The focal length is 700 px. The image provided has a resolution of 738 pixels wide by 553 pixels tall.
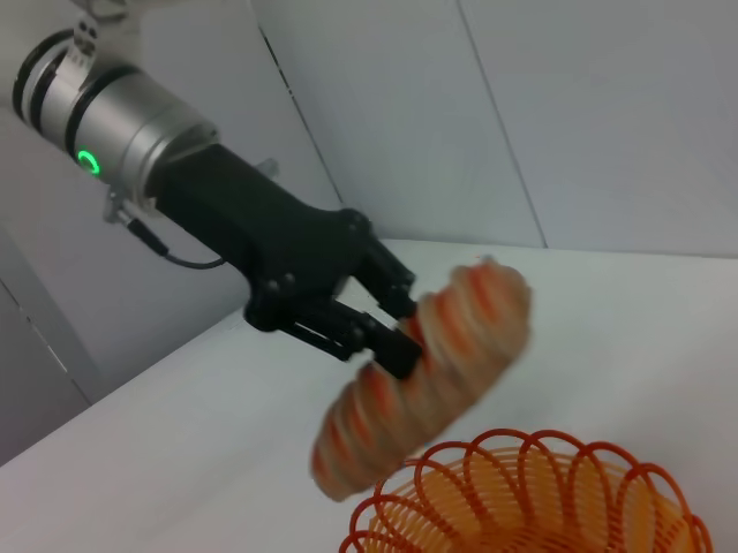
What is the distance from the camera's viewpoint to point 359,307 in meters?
0.824

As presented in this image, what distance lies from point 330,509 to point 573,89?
0.383 meters

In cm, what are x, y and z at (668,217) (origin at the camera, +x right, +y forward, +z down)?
(23.9, 57.8, -5.0)

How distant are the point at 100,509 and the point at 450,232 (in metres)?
0.492

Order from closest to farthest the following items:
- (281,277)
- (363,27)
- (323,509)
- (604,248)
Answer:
(281,277)
(323,509)
(604,248)
(363,27)

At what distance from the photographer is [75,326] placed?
91.3 centimetres

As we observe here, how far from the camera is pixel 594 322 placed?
1.851 feet

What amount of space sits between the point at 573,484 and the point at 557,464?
14mm

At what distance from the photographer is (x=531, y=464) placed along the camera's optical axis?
401 mm

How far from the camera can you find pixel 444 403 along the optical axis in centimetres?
31.9

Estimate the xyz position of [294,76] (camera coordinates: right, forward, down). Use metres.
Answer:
(-0.114, 0.973, -0.280)

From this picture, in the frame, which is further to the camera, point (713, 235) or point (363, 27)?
point (363, 27)

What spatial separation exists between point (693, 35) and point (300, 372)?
0.467 m

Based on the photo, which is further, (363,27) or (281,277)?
(363,27)

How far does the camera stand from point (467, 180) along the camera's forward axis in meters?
0.776

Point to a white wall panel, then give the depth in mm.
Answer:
[600, 104], 565 mm

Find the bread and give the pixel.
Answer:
(450, 339)

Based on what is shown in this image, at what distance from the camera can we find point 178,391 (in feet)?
2.730

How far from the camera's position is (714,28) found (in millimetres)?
456
